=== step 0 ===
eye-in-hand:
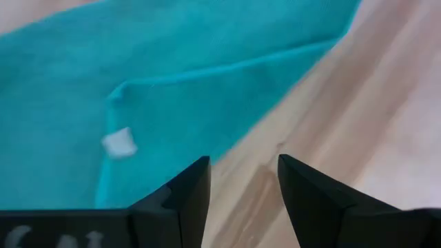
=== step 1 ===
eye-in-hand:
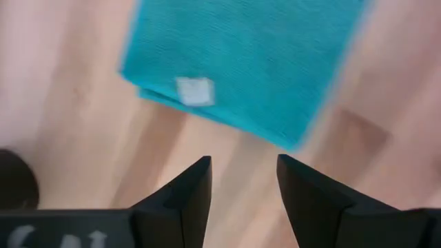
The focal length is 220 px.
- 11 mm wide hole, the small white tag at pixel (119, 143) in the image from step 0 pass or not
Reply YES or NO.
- NO.
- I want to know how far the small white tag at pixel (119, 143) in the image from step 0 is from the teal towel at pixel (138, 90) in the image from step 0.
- 49 mm.
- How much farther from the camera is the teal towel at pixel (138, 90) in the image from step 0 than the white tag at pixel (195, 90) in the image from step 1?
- 31 mm.
